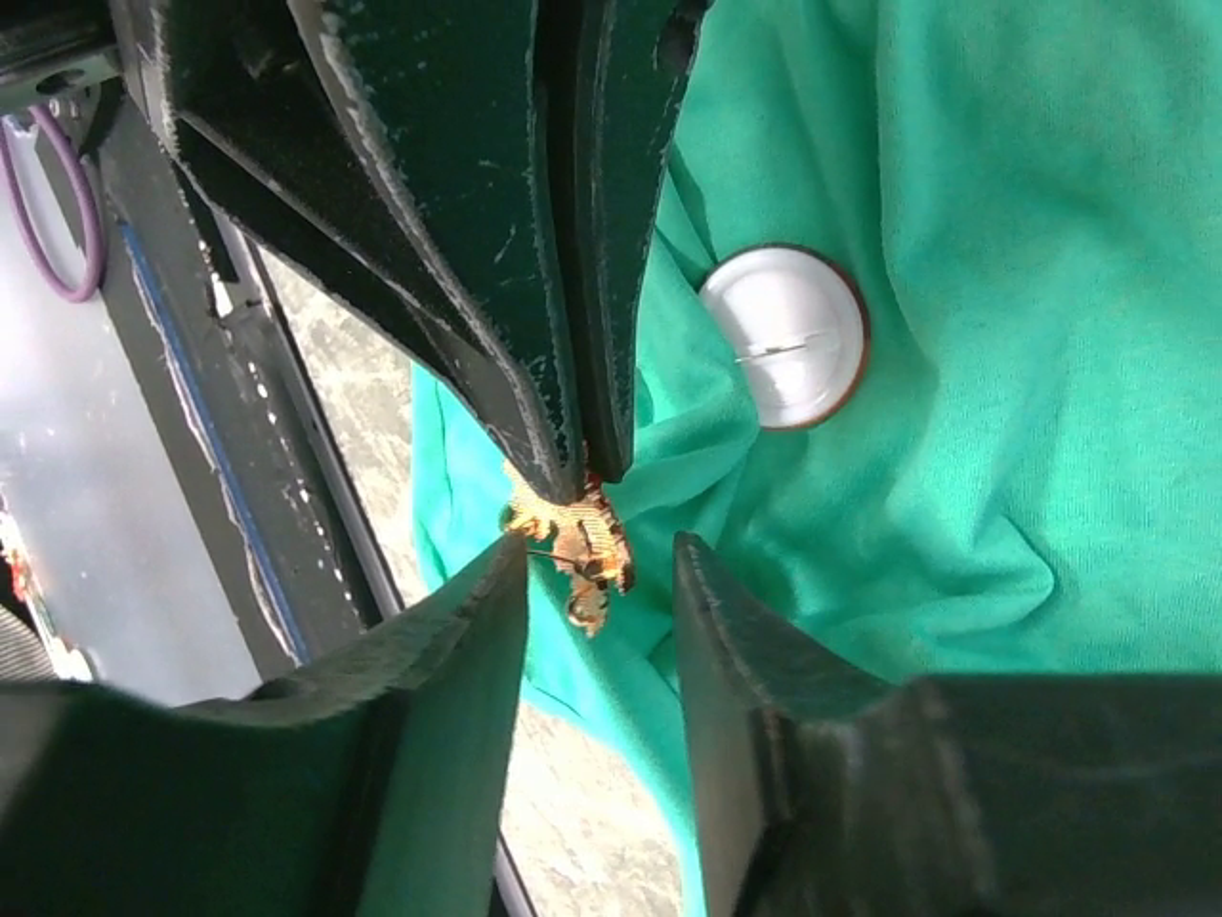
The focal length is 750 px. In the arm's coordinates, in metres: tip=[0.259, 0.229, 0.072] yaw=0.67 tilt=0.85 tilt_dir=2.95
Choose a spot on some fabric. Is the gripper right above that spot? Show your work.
Fabric: at (1003, 163)
Spot straight below the gripper: (680, 508)
Offset right in the picture ≈ 0.056 m
Offset up in the picture ≈ 0.072 m
Picture right, in the arm's axes = (cos(yaw), sin(yaw)) = (cos(0.67), sin(0.67)) = (0.784, 0.621)
Picture up, in the arm's axes = (-sin(yaw), cos(yaw)) = (-0.621, 0.784)
Move = offset right × picture right + offset up × picture up = 0.056 × (0.784, 0.621) + 0.072 × (-0.621, 0.784) = (-0.001, 0.091) m
Goal = tip + move = (0.259, 0.229) + (-0.001, 0.091) = (0.258, 0.320) m
Length of the move = √((-0.001)² + 0.091²) = 0.091 m
Lined up (within 0.02 m)? 0.091 ≥ 0.02, so no
